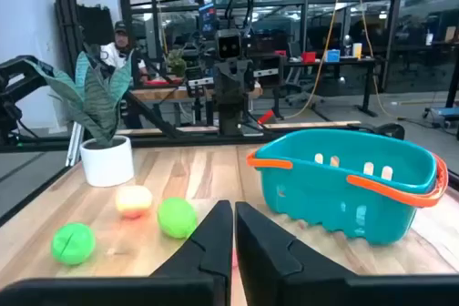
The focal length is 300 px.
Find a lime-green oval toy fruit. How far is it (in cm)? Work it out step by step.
Pixel: (74, 239)
Edge pixels: (73, 223), (73, 264)
Apparent size = 264 - 223 = 41 px
Real size ≈ 4.8 cm
Distance = focal length · real size / apparent size = 300 · 4.8 / 41 = 35.1 cm
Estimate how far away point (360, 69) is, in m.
4.239
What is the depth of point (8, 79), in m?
0.766
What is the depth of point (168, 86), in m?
1.792
